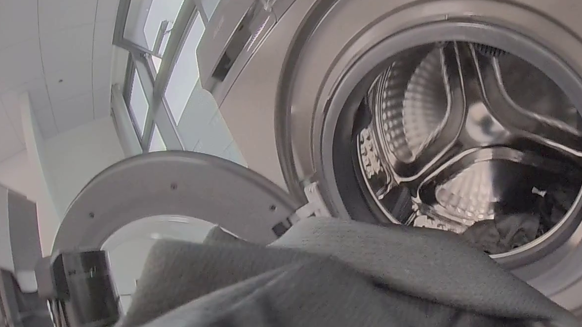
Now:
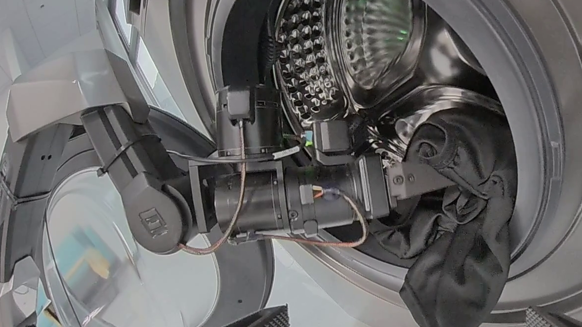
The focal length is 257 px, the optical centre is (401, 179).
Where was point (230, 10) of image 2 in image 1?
[365, 74]
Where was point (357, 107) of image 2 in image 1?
[399, 180]
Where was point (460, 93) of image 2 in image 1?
[494, 152]
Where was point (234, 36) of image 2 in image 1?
[351, 99]
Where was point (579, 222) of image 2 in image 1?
out of view
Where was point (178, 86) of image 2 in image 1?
[258, 151]
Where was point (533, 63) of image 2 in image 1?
out of view
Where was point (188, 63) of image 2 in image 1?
[282, 127]
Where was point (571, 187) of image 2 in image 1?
out of view
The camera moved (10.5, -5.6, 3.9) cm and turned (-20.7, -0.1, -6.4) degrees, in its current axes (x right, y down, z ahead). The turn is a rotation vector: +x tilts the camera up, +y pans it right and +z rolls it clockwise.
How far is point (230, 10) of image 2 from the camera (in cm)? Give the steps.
Match in image 1: (365, 74)
Lens distortion: too large to triangulate
Estimated depth ≈ 14.3 cm
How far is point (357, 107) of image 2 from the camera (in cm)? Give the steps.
Match in image 1: (399, 180)
Lens distortion: small
With the camera's turn undone = (399, 180) rotated by (20.7, 0.1, 6.4) degrees = (405, 83)
Shift in x = 405 - 357 = 48 px
Pixels from centre = 405 - 401 = 4 px
Depth = (focal length × move right - pixels from centre × move ahead) / shift = (257 × 10.5 - 4 × 3.9) / 48 = (2698.5 - 15.6) / 48 = 2682.9 / 48 = 55.9 cm
